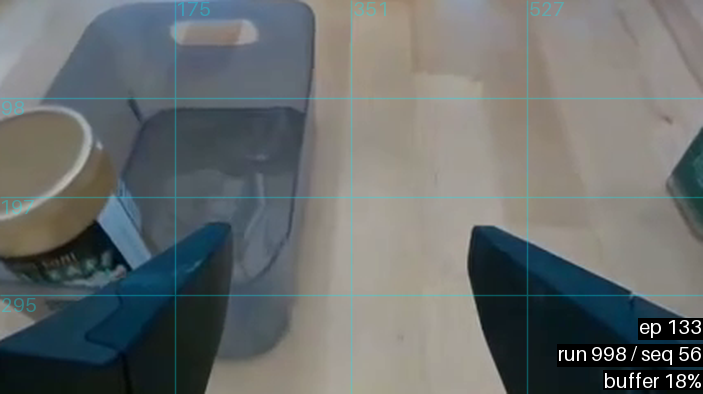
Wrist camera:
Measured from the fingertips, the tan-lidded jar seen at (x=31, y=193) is 14.3 cm away.
